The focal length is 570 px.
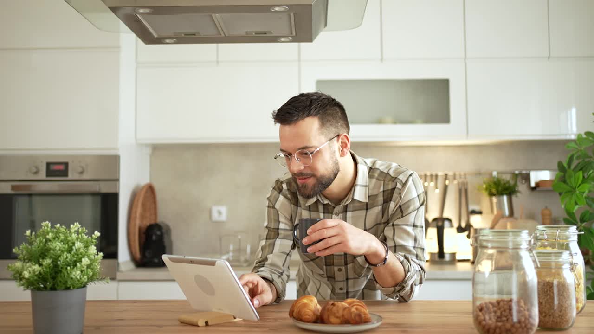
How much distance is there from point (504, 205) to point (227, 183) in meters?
1.63

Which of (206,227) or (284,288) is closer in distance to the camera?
(284,288)

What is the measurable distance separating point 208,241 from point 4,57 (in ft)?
4.97

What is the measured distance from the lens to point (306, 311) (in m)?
1.25

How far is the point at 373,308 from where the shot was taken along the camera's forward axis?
1461 millimetres

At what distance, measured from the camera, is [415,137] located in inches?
120

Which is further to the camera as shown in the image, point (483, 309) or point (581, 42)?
point (581, 42)

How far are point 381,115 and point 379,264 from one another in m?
1.72

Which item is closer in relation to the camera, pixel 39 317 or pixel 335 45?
pixel 39 317

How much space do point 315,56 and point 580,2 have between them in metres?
1.46

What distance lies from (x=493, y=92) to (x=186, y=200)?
1.89m

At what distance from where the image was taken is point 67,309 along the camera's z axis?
116 centimetres

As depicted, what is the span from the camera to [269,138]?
10.0 feet

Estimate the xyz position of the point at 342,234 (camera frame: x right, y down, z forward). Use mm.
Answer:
(108, 162, 1346)

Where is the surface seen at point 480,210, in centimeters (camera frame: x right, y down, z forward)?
(109, 26, 336)

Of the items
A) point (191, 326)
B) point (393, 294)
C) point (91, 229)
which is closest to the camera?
point (191, 326)

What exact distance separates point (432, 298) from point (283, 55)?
1484 millimetres

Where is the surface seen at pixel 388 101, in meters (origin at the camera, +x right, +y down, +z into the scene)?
(0.50, -0.36, 3.09)

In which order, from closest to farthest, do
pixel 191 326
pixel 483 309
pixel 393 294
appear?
pixel 483 309
pixel 191 326
pixel 393 294

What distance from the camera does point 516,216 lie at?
3.36 m

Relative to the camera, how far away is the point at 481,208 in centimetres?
337

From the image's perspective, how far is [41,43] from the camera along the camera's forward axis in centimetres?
298

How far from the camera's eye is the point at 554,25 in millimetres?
3037
